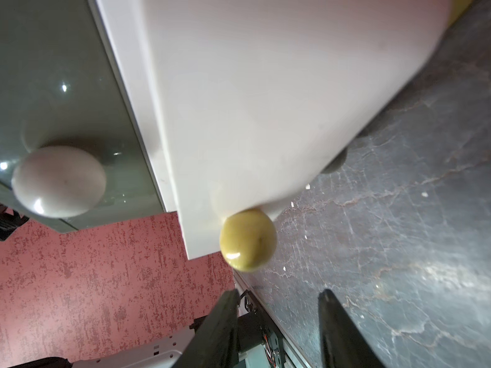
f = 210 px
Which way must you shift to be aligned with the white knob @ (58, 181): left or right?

Left, judging by the image.

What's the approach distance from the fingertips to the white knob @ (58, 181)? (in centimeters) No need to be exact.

Still 1 cm.

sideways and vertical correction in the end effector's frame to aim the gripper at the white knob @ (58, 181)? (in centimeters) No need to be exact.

Move 9 cm left and 5 cm up.

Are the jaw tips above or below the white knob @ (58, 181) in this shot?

In the shot, the jaw tips are below the white knob @ (58, 181).

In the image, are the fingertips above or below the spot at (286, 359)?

The fingertips appear above the spot at (286, 359) in the image.

